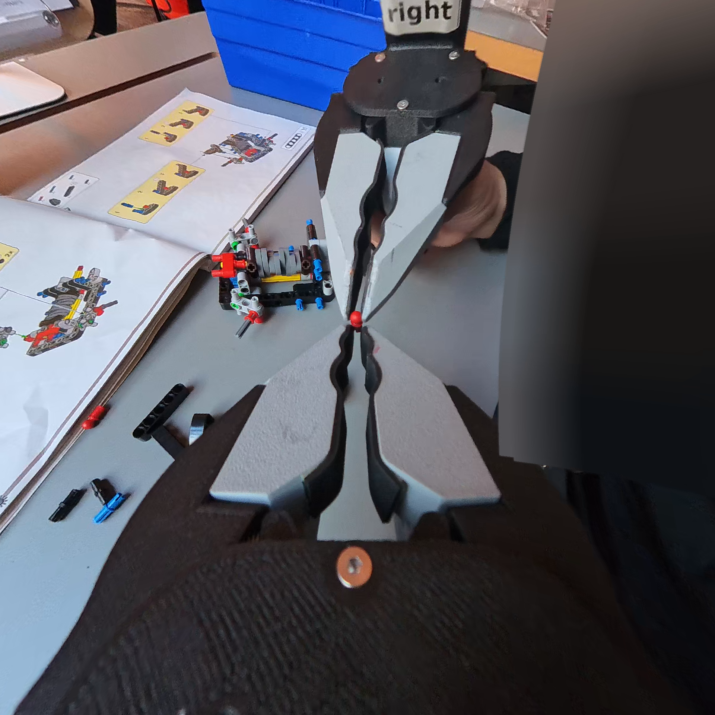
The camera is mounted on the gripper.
depth gap the point at (362, 2) vs the point at (502, 184) (cm): 21.7
farther from viewpoint the point at (209, 480) vs the point at (486, 240): point at (486, 240)
more distant: the point at (416, 514) or the point at (96, 231): point at (96, 231)
the point at (181, 510) distance from lens (cm): 6.2
